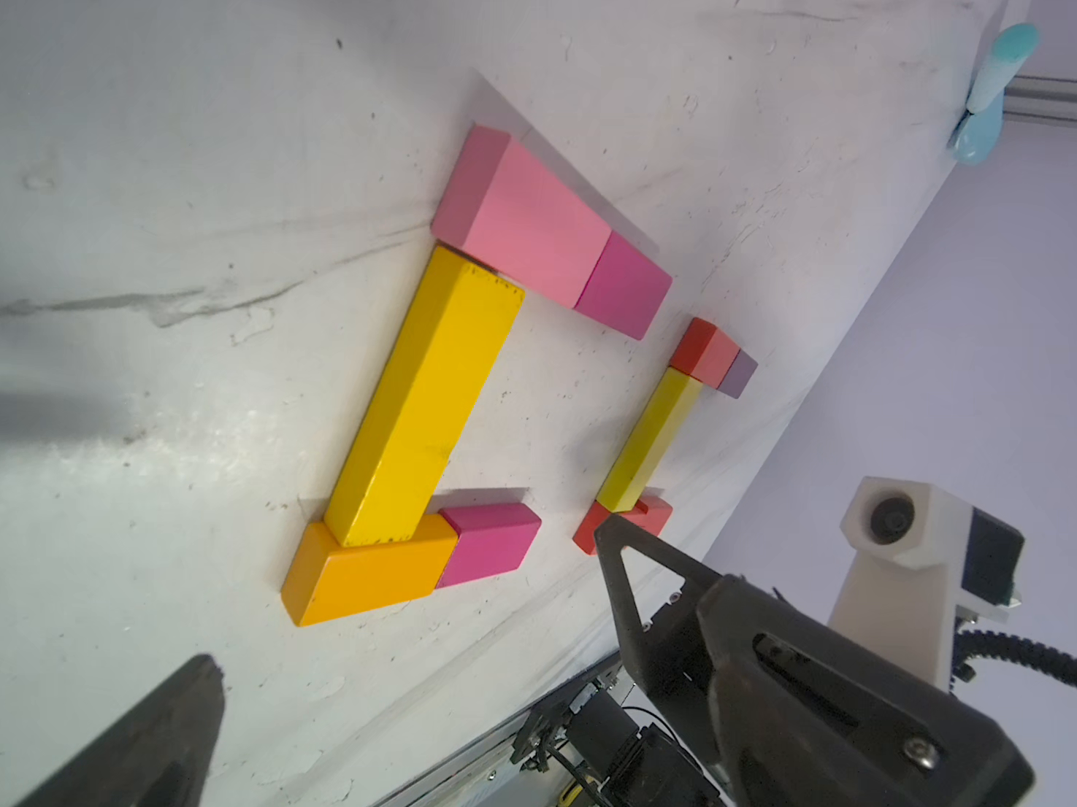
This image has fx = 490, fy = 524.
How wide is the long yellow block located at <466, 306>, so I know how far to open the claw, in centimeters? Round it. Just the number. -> 3
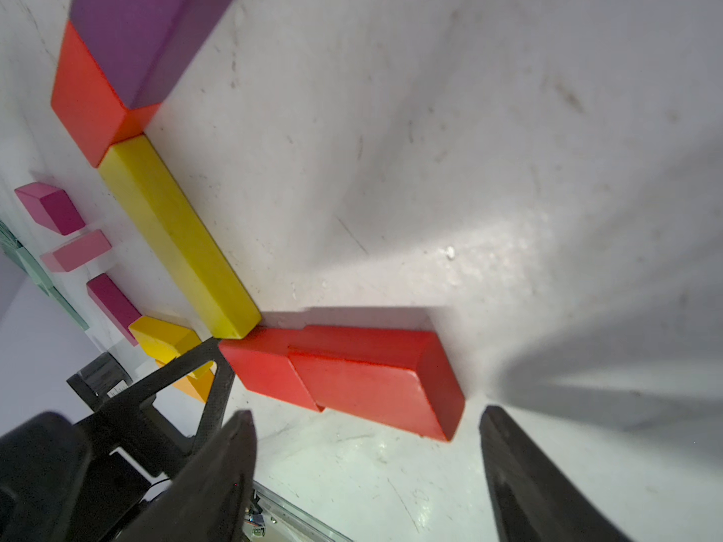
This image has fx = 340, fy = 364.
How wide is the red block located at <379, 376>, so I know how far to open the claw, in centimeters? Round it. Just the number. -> 3
